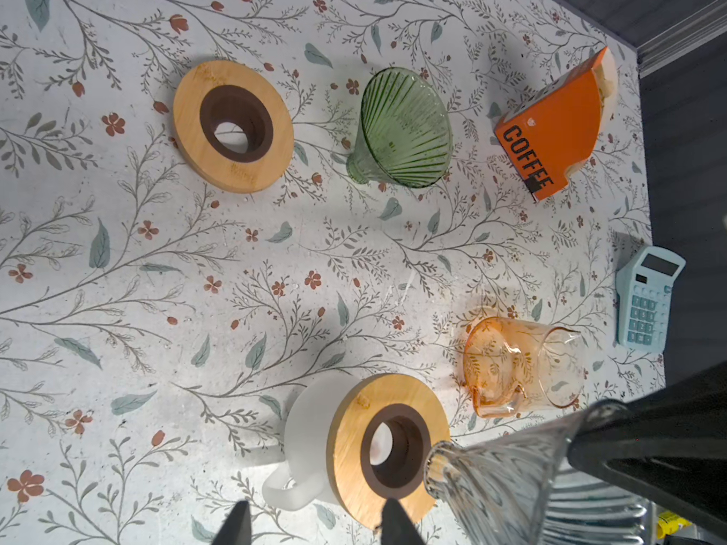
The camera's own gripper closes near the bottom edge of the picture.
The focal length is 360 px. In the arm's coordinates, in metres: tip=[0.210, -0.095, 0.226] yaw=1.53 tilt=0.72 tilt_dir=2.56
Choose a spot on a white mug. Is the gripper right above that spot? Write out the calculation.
White mug: at (305, 472)
Spot straight below the gripper: (199, 418)
Offset right in the picture: about 0.069 m
Offset up in the picture: about -0.033 m
Picture right, in the arm's axes = (cos(yaw), sin(yaw)) = (cos(1.53), sin(1.53)) = (0.041, 0.999)
Picture up, in the arm's axes = (-sin(yaw), cos(yaw)) = (-0.999, 0.041)
Move = offset right * picture right + offset up * picture up = 0.069 * (0.041, 0.999) + (-0.033) * (-0.999, 0.041) = (0.036, 0.068) m
Goal = tip + move = (0.210, -0.095) + (0.036, 0.068) = (0.246, -0.027) m
Length of the move = sqrt(0.036^2 + 0.068^2) = 0.077 m
Lined up (within 0.02 m)? 0.077 >= 0.02, so no
